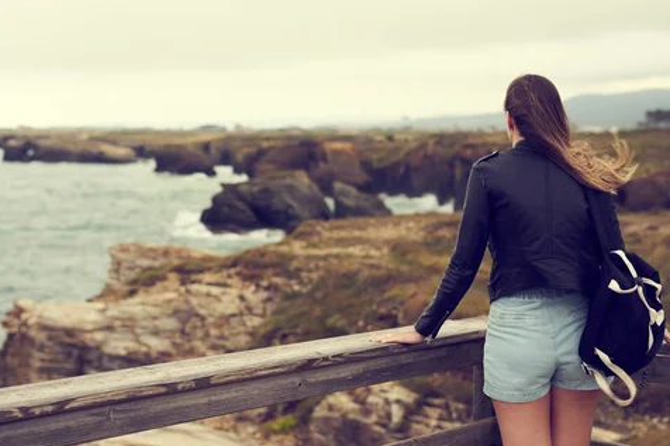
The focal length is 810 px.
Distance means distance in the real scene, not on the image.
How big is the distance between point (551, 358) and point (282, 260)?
14323mm

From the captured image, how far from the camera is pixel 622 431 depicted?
9090 mm

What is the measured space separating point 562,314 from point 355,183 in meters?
55.0

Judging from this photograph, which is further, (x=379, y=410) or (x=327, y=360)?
(x=379, y=410)

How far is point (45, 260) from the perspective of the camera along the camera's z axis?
40.7 meters

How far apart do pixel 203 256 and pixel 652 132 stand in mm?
63043

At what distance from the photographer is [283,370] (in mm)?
3216

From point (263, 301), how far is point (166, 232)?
104ft

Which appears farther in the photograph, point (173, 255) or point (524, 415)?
point (173, 255)

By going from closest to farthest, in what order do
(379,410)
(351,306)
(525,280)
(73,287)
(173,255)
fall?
(525,280) → (379,410) → (351,306) → (173,255) → (73,287)

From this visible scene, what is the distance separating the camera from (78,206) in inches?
2595

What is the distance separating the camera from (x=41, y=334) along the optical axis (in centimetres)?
1438

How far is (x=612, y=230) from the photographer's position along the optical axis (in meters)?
3.31

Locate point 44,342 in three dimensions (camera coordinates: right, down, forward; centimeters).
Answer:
(-520, 214, 1429)

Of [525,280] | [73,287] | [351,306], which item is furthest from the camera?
[73,287]

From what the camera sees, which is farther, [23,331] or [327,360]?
[23,331]

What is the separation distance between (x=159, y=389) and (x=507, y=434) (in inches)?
57.8

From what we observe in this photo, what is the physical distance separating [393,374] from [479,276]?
11.2 m

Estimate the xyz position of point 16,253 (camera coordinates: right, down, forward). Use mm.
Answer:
(-17486, 1703, 43675)

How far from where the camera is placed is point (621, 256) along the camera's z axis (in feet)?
10.6

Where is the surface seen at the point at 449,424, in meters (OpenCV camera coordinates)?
(1.37, 2.42, 9.79)

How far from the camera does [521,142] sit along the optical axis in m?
3.37

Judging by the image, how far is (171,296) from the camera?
15680mm
